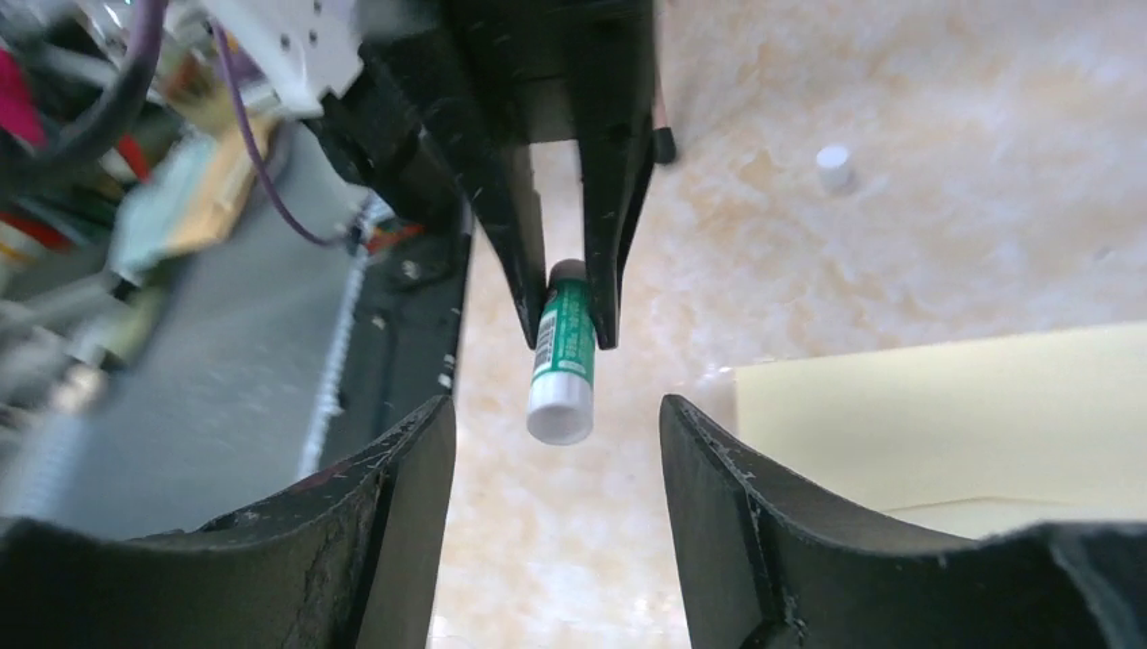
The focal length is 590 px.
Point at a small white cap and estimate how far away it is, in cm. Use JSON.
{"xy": [833, 158], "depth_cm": 37.3}
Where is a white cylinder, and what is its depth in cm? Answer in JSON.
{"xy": [559, 413], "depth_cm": 16.7}
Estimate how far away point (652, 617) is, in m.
0.30
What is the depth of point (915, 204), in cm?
35.6
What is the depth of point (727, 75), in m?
0.48
